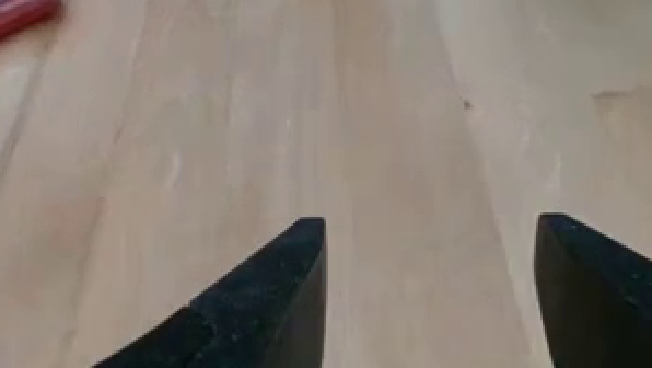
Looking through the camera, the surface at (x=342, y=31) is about 312 mm away.
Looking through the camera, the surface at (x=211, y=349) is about 66 mm away.
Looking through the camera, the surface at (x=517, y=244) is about 223 mm away.
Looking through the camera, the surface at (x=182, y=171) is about 273 mm away.
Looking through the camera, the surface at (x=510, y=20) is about 296 mm away.
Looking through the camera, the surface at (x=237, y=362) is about 64 mm away.
